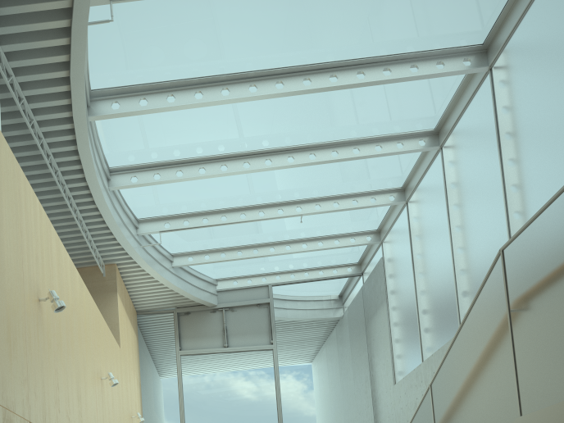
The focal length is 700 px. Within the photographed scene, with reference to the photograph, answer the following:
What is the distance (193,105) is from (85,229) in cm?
285

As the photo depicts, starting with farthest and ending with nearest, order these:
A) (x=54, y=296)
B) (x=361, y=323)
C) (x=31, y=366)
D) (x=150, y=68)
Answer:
(x=361, y=323) > (x=150, y=68) > (x=54, y=296) > (x=31, y=366)

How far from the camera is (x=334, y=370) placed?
46.6ft

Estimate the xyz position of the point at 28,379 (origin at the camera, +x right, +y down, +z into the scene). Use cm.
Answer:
(-193, 120, 512)

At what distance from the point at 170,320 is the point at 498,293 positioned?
10.7 meters

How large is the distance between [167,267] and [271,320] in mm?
2806

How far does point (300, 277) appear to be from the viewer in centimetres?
1496

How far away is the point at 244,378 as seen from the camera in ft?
45.8

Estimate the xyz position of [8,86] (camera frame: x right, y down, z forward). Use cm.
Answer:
(-242, -105, 674)

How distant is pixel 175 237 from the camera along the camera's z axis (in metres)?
12.3

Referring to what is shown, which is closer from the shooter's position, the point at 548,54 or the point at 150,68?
the point at 548,54

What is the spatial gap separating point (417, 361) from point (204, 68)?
5.61 m

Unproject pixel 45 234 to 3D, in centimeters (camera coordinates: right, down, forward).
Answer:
(-213, 18, 648)

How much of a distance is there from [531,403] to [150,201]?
7921 millimetres

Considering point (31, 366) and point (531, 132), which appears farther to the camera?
point (531, 132)

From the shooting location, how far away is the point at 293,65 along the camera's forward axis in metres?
8.55

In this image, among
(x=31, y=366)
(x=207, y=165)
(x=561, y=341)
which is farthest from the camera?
(x=207, y=165)

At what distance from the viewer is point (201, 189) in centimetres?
1086

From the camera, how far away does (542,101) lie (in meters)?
7.58

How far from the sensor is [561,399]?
3.52 meters

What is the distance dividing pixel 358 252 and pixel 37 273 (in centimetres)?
935

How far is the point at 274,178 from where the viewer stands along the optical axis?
1094cm

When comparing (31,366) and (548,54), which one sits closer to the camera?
(31,366)
